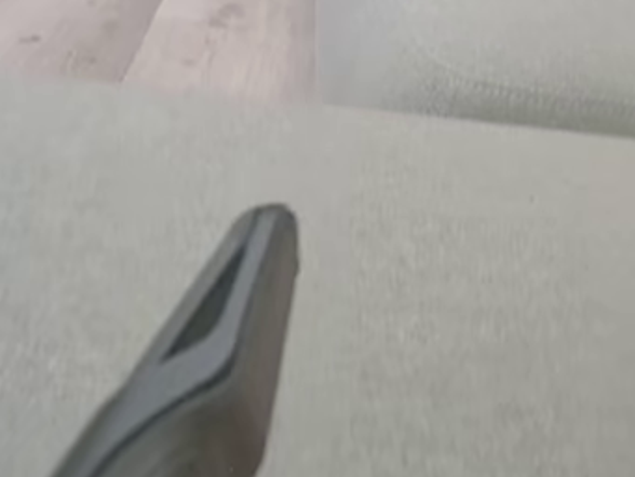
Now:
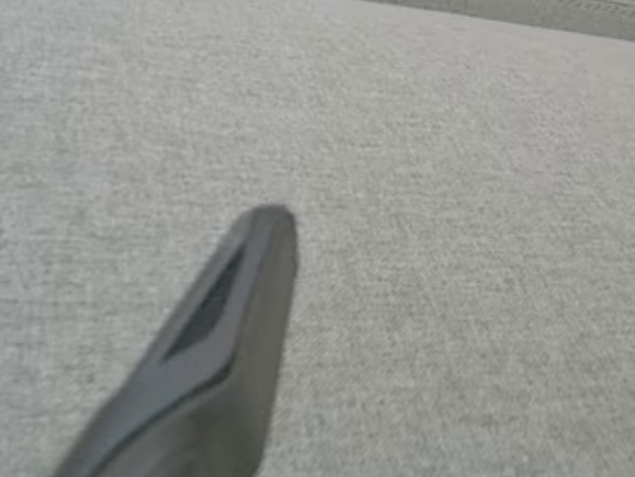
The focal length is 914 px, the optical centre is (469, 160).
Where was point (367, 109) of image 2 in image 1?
[562, 201]
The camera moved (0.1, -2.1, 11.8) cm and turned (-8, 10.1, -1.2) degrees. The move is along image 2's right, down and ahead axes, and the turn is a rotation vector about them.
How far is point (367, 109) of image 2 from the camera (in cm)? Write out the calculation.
Match in image 1: (562, 201)
Lens distortion: small
With the camera's turn undone = (562, 201) rotated by (8, -10.1, 1.2) degrees = (401, 73)
Parallax in y = 73 - 109 = -36 px
Pixels from centre = 73 - 160 = -87 px
Depth = (focal length · move down - pixels from centre · move ahead) / parallax = (914 · (-2.1) - (-87) · 11.8) / (-36) = (-1919.4 - (-1026.6)) / (-36) = -892.8 / (-36) = 24.8 cm
